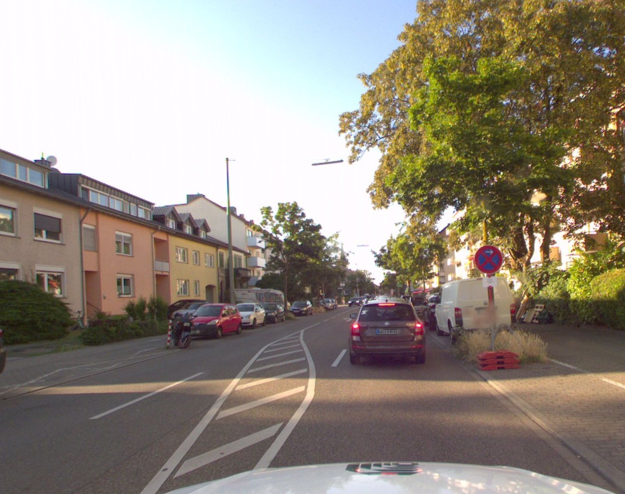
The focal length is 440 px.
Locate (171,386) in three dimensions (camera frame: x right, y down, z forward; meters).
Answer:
(-2.58, 2.61, 8.63)

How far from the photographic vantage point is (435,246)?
2769 cm

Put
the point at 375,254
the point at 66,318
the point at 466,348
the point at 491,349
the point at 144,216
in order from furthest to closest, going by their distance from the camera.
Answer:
the point at 375,254, the point at 144,216, the point at 66,318, the point at 466,348, the point at 491,349

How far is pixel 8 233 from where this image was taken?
25218mm

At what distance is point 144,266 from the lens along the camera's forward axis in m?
37.1

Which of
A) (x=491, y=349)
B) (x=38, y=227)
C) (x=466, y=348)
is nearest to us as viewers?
(x=491, y=349)

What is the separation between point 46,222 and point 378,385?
2616 centimetres

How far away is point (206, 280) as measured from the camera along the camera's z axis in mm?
48900

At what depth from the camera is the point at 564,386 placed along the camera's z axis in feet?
20.7

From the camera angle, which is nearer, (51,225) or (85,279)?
(51,225)

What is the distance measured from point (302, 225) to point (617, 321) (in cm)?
2532

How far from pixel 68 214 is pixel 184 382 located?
2410 centimetres

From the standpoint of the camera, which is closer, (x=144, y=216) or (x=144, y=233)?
(x=144, y=233)

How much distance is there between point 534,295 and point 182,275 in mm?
33460

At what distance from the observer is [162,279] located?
40948mm

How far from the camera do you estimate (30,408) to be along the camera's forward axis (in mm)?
7706

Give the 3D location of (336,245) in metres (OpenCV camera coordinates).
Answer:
(3.09, -0.11, 50.61)

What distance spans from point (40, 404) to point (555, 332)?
44.9ft

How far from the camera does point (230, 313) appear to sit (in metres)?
21.3

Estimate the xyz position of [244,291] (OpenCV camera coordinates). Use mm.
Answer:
(-7455, 5211, 53068)

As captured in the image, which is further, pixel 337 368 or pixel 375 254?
pixel 375 254

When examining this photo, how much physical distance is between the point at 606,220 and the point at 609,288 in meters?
6.05

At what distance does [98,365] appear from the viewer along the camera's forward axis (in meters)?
13.1
